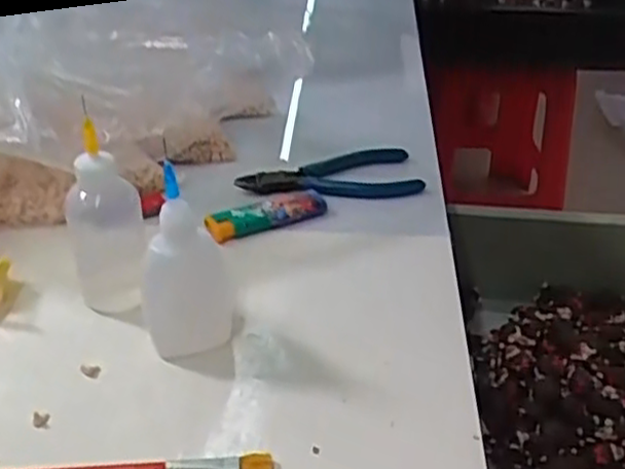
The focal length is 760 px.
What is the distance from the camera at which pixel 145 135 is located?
1.399 feet

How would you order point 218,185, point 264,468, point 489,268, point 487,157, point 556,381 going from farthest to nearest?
point 487,157 > point 489,268 > point 556,381 > point 218,185 > point 264,468

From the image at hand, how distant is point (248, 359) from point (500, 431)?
1.183ft

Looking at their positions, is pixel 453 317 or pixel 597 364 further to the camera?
pixel 597 364

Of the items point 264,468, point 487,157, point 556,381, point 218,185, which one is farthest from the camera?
point 487,157

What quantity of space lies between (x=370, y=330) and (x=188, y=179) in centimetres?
19.6

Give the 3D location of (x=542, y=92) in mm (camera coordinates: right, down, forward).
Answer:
(406, -252, 1321)

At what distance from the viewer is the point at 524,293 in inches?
33.86

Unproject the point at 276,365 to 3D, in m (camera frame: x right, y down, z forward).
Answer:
(-0.019, 0.068, 0.393)

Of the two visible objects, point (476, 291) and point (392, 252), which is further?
point (476, 291)

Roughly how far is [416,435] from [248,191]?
0.757ft

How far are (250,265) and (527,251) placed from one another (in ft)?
1.53

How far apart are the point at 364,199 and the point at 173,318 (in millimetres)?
183

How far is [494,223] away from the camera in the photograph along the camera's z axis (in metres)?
0.81

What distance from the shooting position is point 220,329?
0.40 m

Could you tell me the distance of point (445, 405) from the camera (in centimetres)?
36.2

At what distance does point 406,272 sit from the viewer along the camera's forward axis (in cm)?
44.7

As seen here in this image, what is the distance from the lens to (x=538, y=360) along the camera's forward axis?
2.351 feet

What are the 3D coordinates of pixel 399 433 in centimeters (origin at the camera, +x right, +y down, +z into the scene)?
(4.1, 9.3, 35.4)

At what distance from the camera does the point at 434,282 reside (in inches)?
17.14

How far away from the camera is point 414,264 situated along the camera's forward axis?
1.474 feet

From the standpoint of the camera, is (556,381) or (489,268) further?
(489,268)

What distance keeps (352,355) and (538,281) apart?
1.706 feet
